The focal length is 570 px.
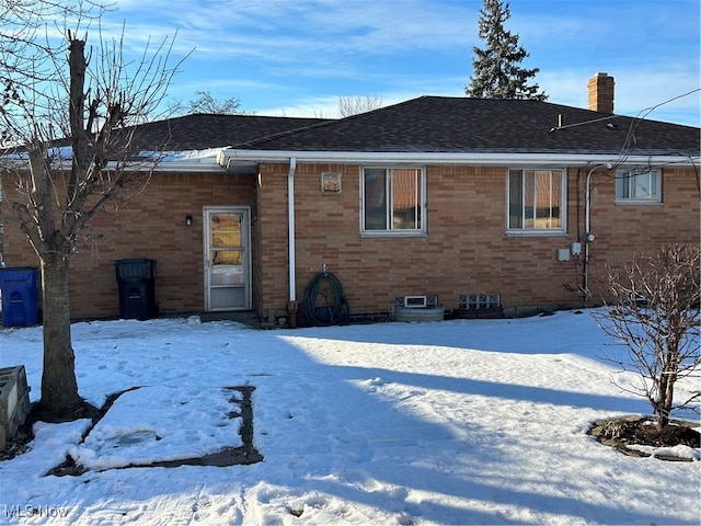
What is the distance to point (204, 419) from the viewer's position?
520cm

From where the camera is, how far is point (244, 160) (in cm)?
981

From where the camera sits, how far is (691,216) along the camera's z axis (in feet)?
38.5

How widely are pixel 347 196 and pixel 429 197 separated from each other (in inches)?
62.1

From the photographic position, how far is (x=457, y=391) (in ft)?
19.5

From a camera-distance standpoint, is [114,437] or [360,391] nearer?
[114,437]

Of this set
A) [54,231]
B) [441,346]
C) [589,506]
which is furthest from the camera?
[441,346]

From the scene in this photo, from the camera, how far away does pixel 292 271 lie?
10.1 meters

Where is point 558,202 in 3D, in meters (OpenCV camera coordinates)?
(4.10, -1.20, 11.30)

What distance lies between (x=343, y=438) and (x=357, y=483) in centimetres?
83

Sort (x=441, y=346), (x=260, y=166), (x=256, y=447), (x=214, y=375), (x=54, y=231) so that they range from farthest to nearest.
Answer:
1. (x=260, y=166)
2. (x=441, y=346)
3. (x=214, y=375)
4. (x=54, y=231)
5. (x=256, y=447)

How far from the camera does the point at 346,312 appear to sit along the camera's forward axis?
34.1 feet

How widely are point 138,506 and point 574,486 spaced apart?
2815 millimetres

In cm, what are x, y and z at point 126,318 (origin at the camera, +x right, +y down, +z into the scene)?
(-427, 105, 1091)

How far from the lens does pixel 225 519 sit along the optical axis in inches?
134

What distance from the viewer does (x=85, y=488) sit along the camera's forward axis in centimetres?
387

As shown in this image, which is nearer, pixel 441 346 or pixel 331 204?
pixel 441 346

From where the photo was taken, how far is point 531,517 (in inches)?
133

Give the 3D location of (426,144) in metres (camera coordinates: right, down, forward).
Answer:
(1.44, -2.25, 10.84)

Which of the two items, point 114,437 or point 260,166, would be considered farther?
point 260,166

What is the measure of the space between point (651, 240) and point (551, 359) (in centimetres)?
573

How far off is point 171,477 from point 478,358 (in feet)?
14.9

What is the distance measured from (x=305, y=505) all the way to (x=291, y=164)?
707 cm
